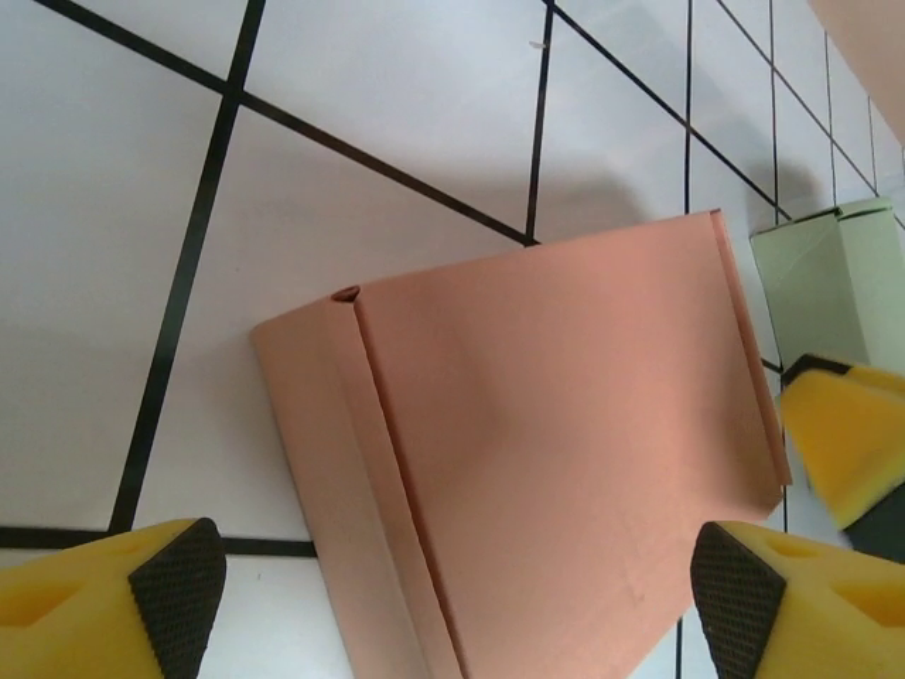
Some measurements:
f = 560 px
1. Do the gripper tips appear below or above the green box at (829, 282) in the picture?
below
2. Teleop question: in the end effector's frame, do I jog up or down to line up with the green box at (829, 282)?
down
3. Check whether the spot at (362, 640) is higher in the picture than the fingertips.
no
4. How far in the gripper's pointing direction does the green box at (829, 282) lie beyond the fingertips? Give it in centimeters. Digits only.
19.5
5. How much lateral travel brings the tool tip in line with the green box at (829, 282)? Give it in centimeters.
right by 18.8
